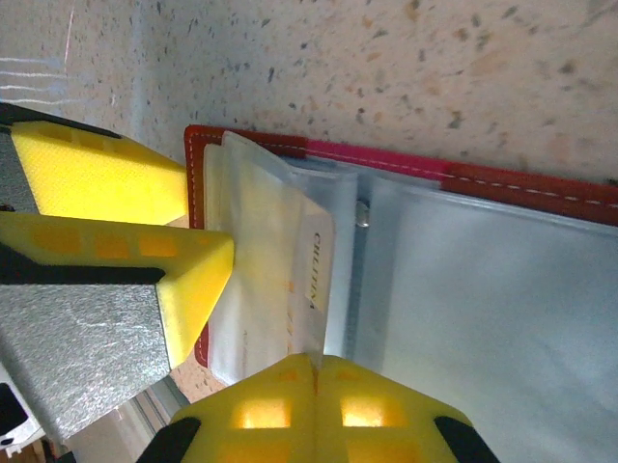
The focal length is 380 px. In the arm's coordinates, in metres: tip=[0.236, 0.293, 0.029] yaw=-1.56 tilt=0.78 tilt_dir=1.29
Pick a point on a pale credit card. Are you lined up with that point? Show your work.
Pale credit card: at (316, 280)
Where the gripper would land if lowered straight down: (352, 351)
Offset right in the picture ≈ -0.003 m
Offset up in the picture ≈ 0.023 m
Picture right, in the arm's axes = (cos(yaw), sin(yaw)) = (cos(-1.56), sin(-1.56)) = (0.011, -1.000)
Picture up, in the arm's axes = (-sin(yaw), cos(yaw)) = (1.000, 0.011)
Move = offset right × picture right + offset up × picture up = -0.003 × (0.011, -1.000) + 0.023 × (1.000, 0.011) = (0.023, 0.003) m
New position = tip + move = (0.236, 0.293) + (0.023, 0.003) = (0.259, 0.296) m
Distance to move = √(0.023² + 0.003²) = 0.023 m
Lined up (within 0.02 m)? 0.023 ≥ 0.02, so no
